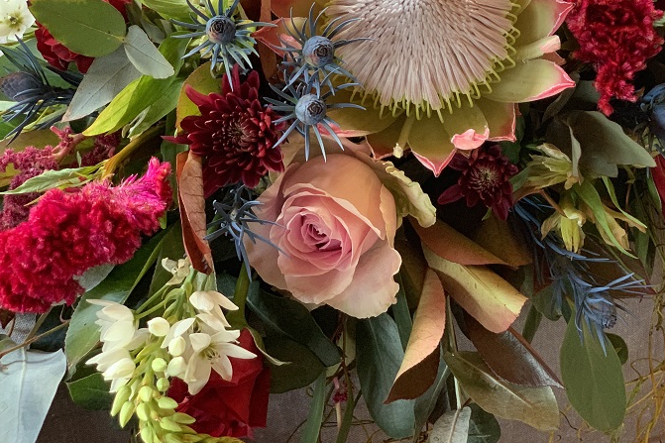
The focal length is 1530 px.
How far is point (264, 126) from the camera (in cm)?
82.3
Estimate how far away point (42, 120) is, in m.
0.889
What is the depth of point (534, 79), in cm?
84.9
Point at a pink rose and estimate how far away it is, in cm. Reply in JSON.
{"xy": [330, 235], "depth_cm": 82.6}
